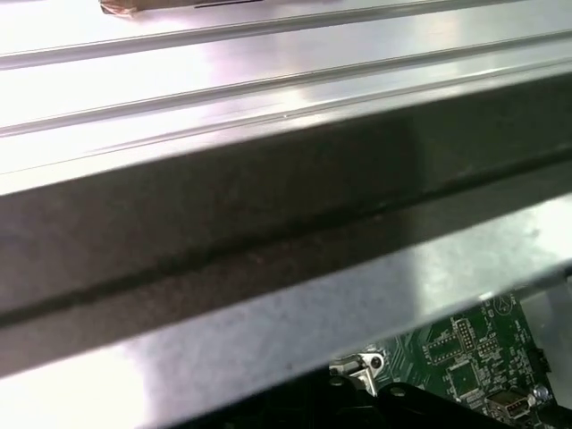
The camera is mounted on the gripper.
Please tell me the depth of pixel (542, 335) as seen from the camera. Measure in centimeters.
21.9
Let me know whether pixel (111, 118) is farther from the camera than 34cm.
No.
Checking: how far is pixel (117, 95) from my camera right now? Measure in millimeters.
195
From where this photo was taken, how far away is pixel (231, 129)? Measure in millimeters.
206
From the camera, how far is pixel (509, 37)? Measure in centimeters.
25.5
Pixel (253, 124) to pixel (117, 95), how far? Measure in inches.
3.0
